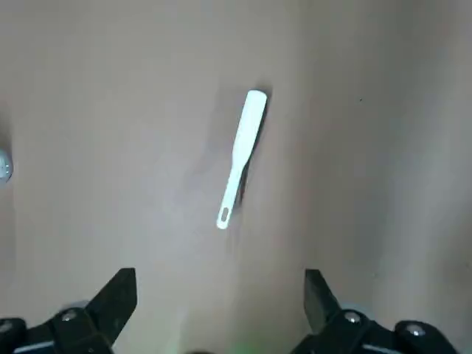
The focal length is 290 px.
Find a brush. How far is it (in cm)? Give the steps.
Location: (242, 152)
Edges: (221, 229), (258, 90)
Size in pixels = √((258 - 221)² + (229 - 90)²) = 144 px
Real size ≈ 27.9 cm
Distance from the camera = focal length × real size / size in pixels = 290 × 27.9 / 144 = 56.2 cm
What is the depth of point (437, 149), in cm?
60.1
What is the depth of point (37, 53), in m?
0.594
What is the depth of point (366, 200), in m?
0.621
